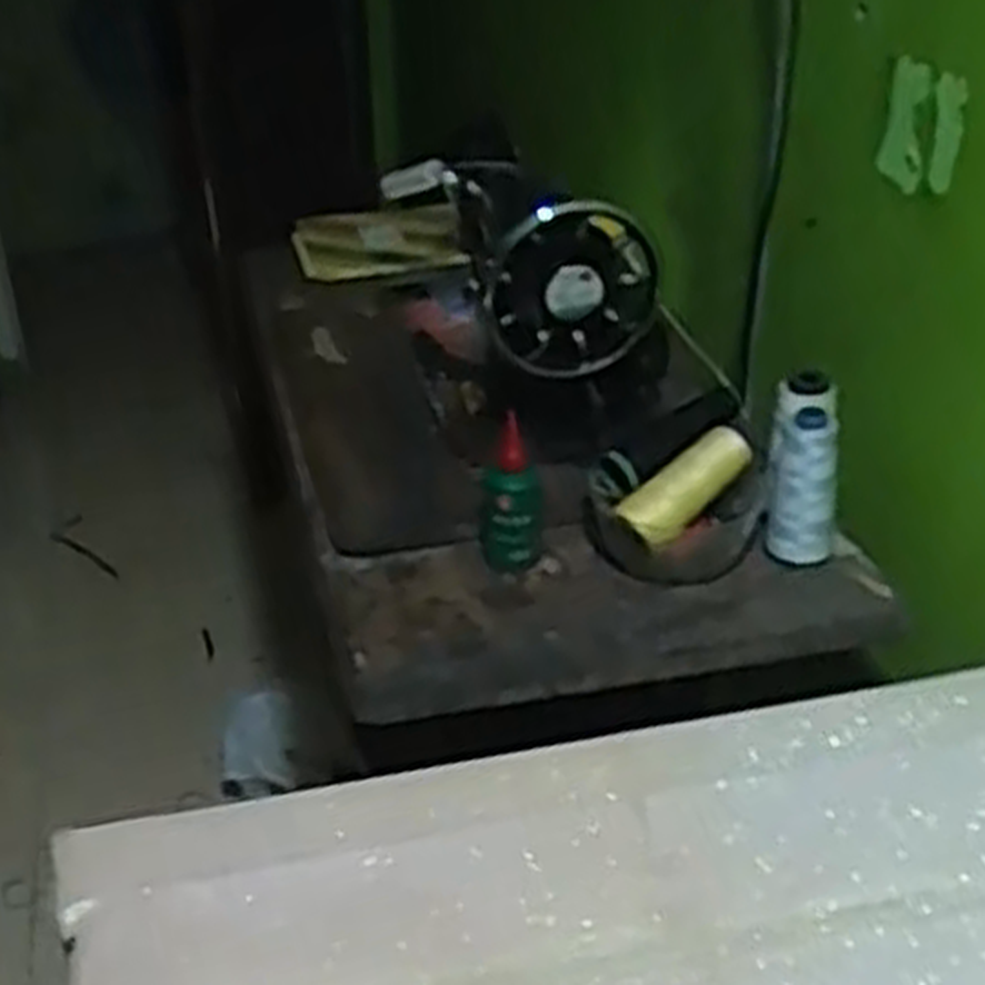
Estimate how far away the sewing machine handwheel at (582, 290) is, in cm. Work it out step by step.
Edge pixels: (571, 200), (571, 379)
True span ≈ 13.4 cm
Apparent span = 379 - 200 = 179 px
Focal length ≈ 1360 px
Distance = focal length · true span / apparent span = 1360 · 13.4 / 179 = 101.8 cm
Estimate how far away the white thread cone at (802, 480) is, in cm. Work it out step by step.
Edge pixels: (805, 369), (799, 567)
True span ≈ 14.2 cm
Apparent span = √((805 - 799)² + (567 - 369)²) = 198 px
Distance = focal length · true span / apparent span = 1360 · 14.2 / 198 = 97.5 cm
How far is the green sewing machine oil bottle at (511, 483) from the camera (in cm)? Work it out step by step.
Edge pixels: (511, 411), (511, 574)
True span ≈ 11.8 cm
Apparent span = 574 - 411 = 163 px
Distance = focal length · true span / apparent span = 1360 · 11.8 / 163 = 98.5 cm
